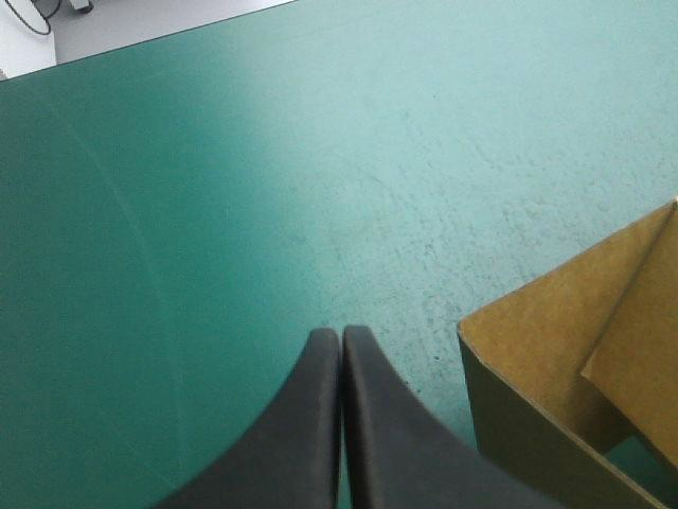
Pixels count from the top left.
[request] Checking: how far is pixel (x=300, y=328) from my camera right now? Reply in plain English.
[reply] Its depth is about 16.1 inches.
[request] Roughly how far is pixel (x=104, y=478) from pixel (x=61, y=379) in the actual scene? Reply in plain English.
[reply] approx 3.3 inches
[request] What's the camera's distance to pixel (x=541, y=82)? Reply in plain English.
[reply] Depth: 19.8 inches.
